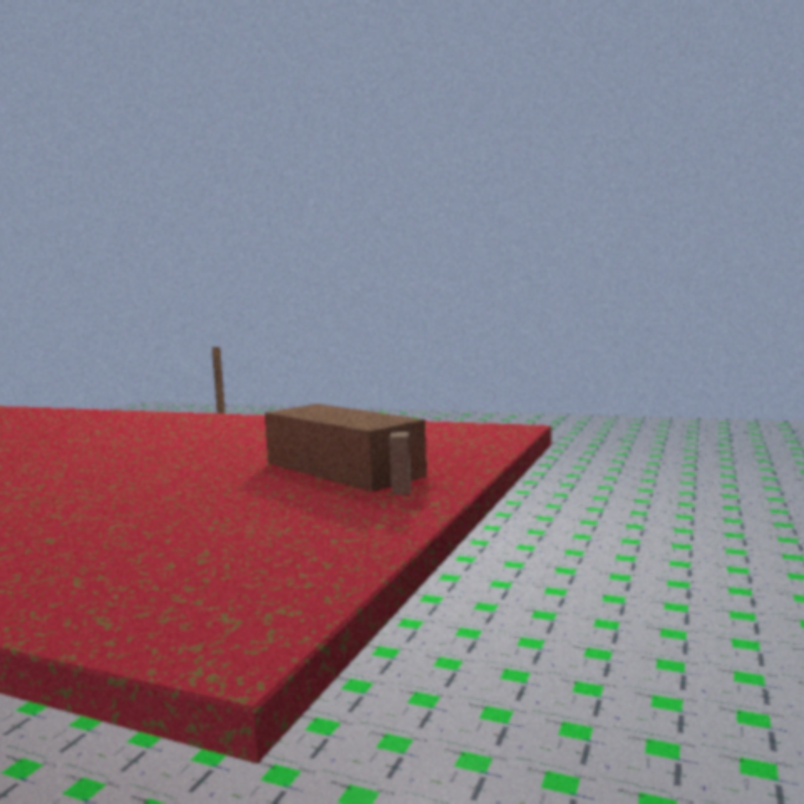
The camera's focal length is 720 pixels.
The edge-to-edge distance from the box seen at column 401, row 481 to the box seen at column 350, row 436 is 0.9 centimeters.
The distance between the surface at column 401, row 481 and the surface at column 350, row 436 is 7.0 centimeters.
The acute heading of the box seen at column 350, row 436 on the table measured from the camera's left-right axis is 47 deg.
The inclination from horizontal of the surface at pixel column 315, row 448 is 90 deg.
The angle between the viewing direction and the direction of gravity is 81 deg.
